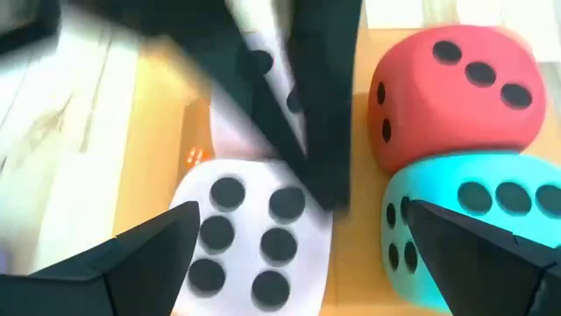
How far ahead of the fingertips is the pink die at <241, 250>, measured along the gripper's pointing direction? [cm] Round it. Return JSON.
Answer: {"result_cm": 1}
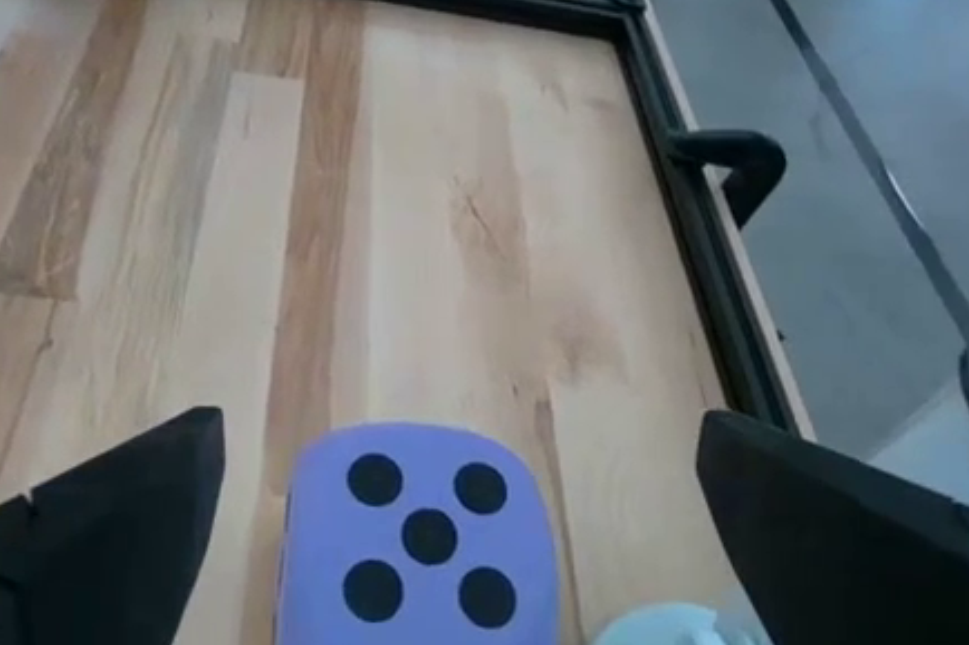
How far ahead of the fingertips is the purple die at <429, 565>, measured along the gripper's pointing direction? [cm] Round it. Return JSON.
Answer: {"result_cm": 7}
